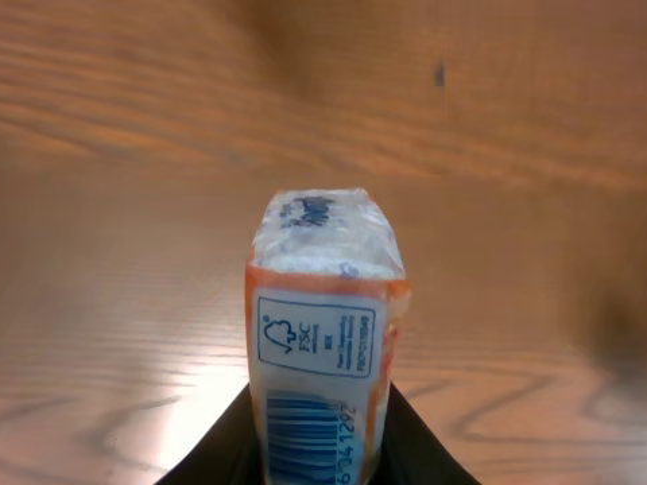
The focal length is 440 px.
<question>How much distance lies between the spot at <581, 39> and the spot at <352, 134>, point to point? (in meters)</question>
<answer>0.219 meters</answer>
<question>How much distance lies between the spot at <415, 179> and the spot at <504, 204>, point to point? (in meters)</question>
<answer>0.084 meters</answer>
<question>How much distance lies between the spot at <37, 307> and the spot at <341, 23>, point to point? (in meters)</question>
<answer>0.307 meters</answer>
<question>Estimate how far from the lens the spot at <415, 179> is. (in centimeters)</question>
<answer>35.8 centimeters</answer>
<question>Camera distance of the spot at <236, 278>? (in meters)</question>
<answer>0.336 meters</answer>
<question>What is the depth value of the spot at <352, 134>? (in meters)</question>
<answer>0.343 meters</answer>
